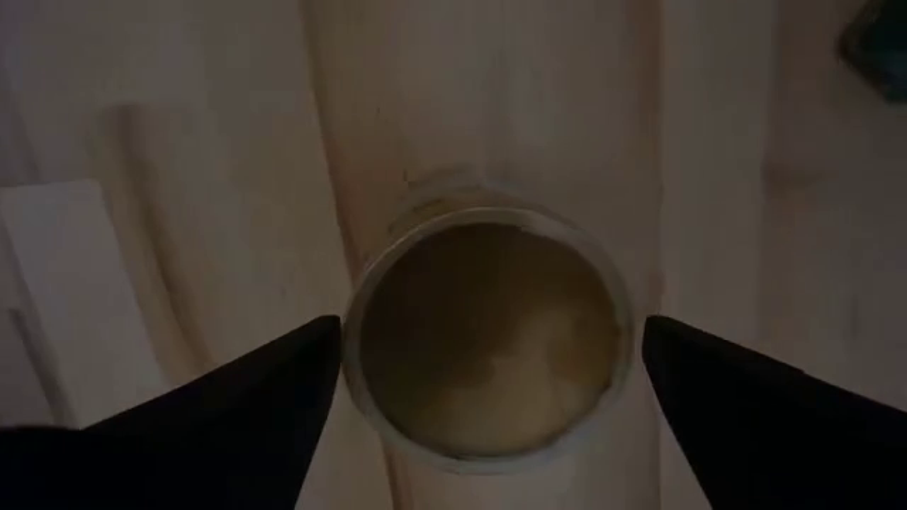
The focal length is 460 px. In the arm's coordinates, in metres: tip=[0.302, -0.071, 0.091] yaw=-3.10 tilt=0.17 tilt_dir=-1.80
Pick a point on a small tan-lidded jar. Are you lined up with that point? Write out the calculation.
Small tan-lidded jar: at (489, 344)
Going straight down, the gripper lands at: (498, 339)
Offset right in the picture ≈ -0.003 m
Offset up in the picture ≈ 0.003 m
Picture right, in the arm's axes = (cos(yaw), sin(yaw)) = (cos(-3.10), sin(-3.10)) = (-0.999, -0.042)
Picture up, in the arm's axes = (-sin(yaw), cos(yaw)) = (0.042, -0.999)
Move = offset right · picture right + offset up · picture up = -0.003 · (-0.999, -0.042) + 0.003 · (0.042, -0.999) = (0.003, -0.003) m
New position = tip + move = (0.302, -0.071) + (0.003, -0.003) = (0.305, -0.074) m
Distance to move = √(0.003² + (-0.003)²) = 0.004 m
Lined up (within 0.02 m)? 0.004 < 0.02, so yes
